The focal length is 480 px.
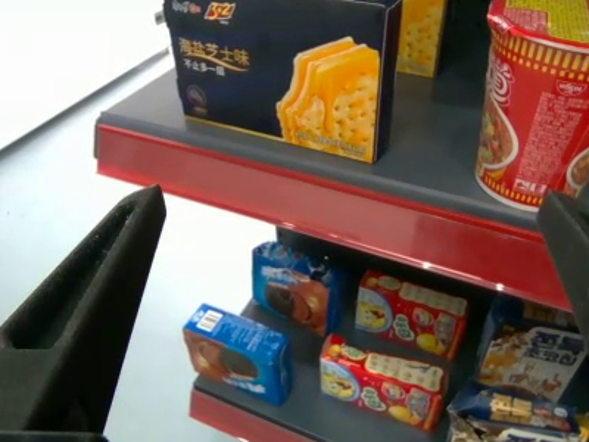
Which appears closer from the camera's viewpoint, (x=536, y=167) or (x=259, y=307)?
(x=536, y=167)

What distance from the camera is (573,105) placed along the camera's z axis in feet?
0.71

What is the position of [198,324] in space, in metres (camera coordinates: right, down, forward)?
(-0.113, 0.124, 0.574)

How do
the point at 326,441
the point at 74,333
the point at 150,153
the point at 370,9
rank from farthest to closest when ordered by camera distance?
the point at 326,441, the point at 150,153, the point at 370,9, the point at 74,333

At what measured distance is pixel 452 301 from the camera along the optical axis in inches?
22.58

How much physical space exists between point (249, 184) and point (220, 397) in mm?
364

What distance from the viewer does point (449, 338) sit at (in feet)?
1.92

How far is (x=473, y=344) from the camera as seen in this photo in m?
0.60

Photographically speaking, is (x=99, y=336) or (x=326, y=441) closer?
(x=99, y=336)

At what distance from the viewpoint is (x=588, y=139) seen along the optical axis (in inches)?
9.03

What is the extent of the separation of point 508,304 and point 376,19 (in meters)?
0.38

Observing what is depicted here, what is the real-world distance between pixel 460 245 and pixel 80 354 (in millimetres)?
235

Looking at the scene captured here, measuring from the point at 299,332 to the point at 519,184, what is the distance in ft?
1.43

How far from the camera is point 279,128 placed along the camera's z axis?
31.0 cm

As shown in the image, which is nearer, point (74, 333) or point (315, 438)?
point (74, 333)

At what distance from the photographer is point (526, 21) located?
21.9 cm

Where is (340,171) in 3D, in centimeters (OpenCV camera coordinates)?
(2.9, -3.0, 29.1)

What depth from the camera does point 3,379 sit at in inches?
2.98

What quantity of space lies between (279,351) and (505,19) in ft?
1.37

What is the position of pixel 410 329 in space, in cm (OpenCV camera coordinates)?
(15.0, 13.9, 60.7)

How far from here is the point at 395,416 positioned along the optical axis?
0.55 m

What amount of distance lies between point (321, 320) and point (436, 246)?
1.230 feet

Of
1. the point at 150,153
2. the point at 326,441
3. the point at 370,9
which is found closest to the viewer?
the point at 370,9
